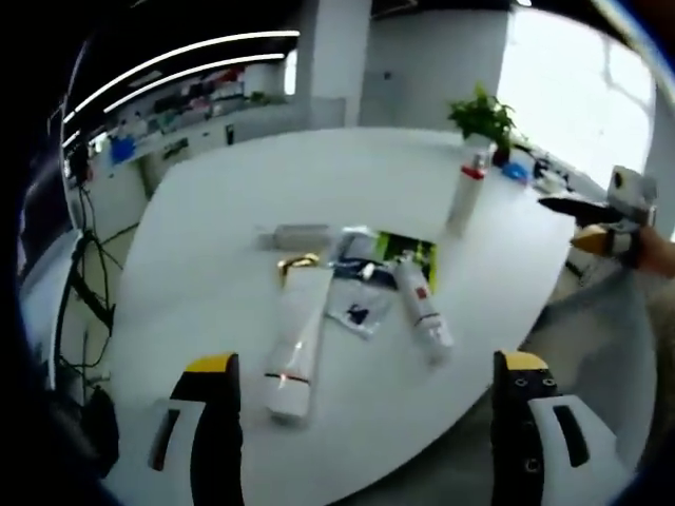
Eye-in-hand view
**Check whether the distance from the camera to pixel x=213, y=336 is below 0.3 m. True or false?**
true

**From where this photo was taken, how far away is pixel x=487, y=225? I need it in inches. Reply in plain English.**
Pixel x=487, y=225 lies at roughly 17.2 in from the camera.

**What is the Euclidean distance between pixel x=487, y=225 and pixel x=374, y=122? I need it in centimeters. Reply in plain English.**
As the crow flies, pixel x=487, y=225 to pixel x=374, y=122 is 327.6 cm.

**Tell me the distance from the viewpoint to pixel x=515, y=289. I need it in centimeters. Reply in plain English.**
Measured from the camera, pixel x=515, y=289 is 29.9 cm away.

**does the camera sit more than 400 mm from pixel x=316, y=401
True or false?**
false

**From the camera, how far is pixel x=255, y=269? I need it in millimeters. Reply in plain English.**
Along the camera's viewing axis, pixel x=255, y=269 is 294 mm out.

